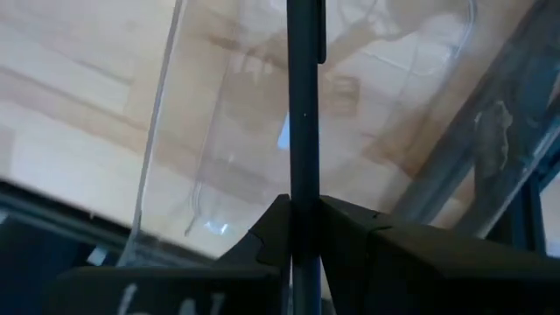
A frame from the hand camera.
Prompt: Is it the case that the spot at (x=343, y=182) lies farther from the camera than the spot at (x=190, y=47)? True or false?
Response: True.

Prompt: For the log: distance between the spot at (x=178, y=132) and the spot at (x=395, y=228) (cm)? Just the number.
Response: 18.5

Prompt: How far off is the spot at (x=395, y=228) from whoever took this picture (cm)? Just the number.
Response: 6.7

Prompt: Next, the distance between the spot at (x=227, y=162) and the spot at (x=366, y=136). I need it in cm. Just the number.
Response: 10.7

Prompt: From where this photo was taken, how far away is the spot at (x=178, y=132) (cm)? Just the number.
Response: 21.7

